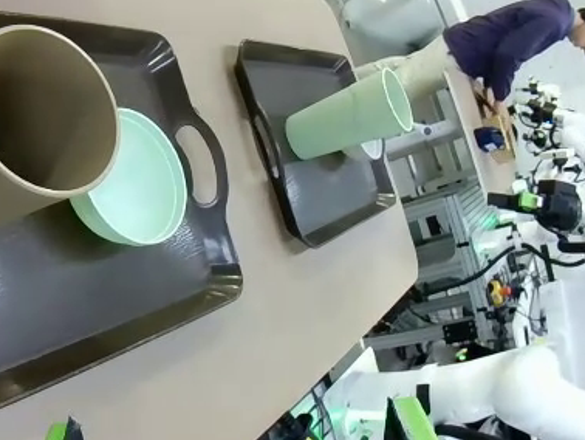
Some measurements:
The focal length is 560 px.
point <458, 89> observed depth = 8 ft
point <542, 301> depth value = 8 ft
closer to viewer point <214, 336> vs point <375, 189> = point <214, 336>
point <64, 99> distance to camera = 1 ft
distance from point <458, 89> to point <214, 336> = 7 ft
